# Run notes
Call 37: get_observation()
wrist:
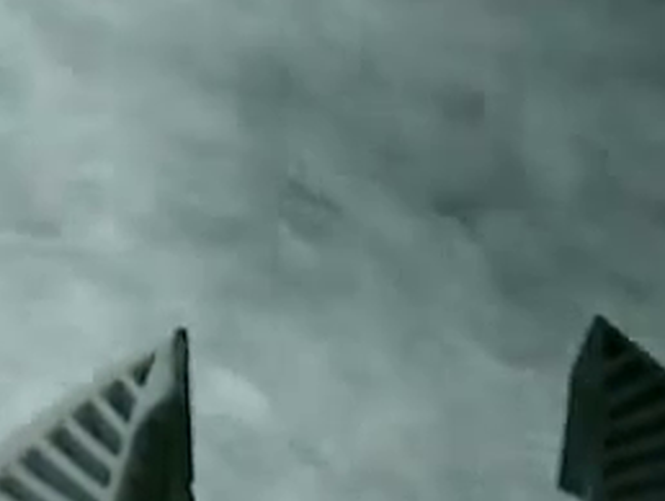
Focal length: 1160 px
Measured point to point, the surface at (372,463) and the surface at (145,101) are 5 cm apart.
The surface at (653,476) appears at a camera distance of 10 cm.
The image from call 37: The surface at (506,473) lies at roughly 15 cm from the camera.
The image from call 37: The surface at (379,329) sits 15 cm from the camera.
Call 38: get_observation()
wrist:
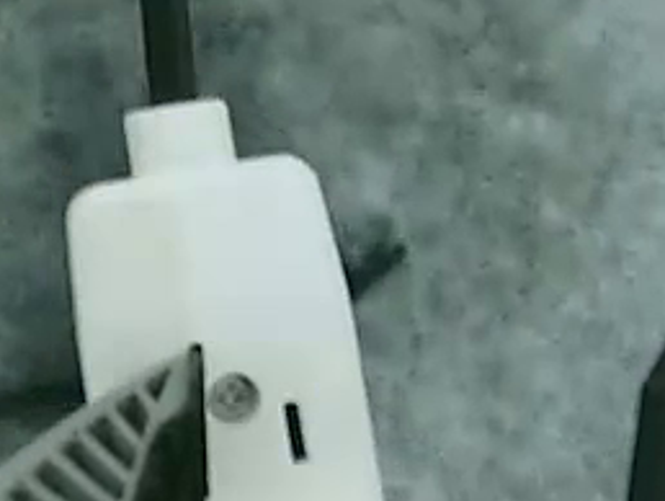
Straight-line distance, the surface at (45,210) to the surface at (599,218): 7 cm.
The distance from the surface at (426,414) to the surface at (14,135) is 6 cm.
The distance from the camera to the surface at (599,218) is 16 cm.
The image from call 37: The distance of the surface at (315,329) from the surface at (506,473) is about 3 cm.
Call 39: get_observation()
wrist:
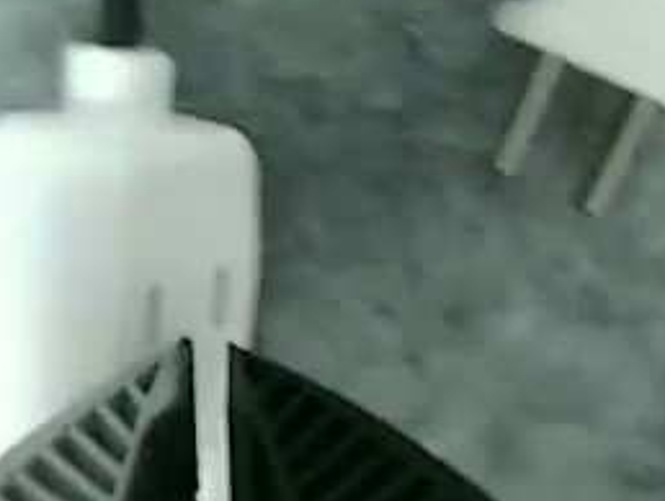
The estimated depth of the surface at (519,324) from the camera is 15 cm.
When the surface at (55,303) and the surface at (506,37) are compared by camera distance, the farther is the surface at (506,37).
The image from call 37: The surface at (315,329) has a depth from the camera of 15 cm.
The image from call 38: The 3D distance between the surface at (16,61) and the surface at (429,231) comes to 6 cm.
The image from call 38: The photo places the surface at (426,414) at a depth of 15 cm.
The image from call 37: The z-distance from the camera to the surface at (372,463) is 15 cm.
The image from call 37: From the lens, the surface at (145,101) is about 14 cm away.
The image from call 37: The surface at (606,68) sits 14 cm from the camera.
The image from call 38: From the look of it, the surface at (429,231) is 15 cm from the camera.
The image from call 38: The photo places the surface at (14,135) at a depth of 14 cm.
